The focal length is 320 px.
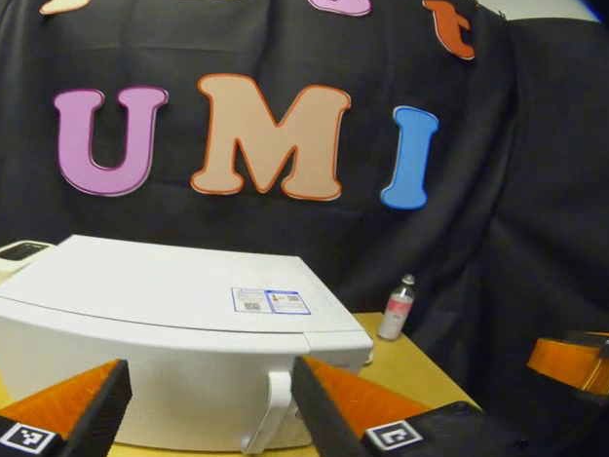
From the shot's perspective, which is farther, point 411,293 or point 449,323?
point 449,323

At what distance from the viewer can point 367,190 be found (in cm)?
74.2

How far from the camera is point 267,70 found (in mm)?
638

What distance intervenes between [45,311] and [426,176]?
814 mm

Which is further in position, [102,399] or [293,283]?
[293,283]

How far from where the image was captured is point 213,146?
636 millimetres

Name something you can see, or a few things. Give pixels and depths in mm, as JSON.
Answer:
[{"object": "white microwave", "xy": [171, 328], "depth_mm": 237}]

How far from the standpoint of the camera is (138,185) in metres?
0.628

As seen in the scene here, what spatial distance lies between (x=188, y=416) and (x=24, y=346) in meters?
0.182

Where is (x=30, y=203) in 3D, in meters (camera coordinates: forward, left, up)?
(0.563, 0.685, 0.077)

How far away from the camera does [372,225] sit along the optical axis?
0.767 meters

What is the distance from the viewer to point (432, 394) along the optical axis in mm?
498

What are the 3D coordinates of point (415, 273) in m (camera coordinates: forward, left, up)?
(0.810, -0.311, -0.133)

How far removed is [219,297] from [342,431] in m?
0.250

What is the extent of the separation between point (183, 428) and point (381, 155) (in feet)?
2.343

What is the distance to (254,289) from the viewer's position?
349 millimetres

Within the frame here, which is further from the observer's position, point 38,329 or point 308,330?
point 308,330

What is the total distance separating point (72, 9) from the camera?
45.4 cm
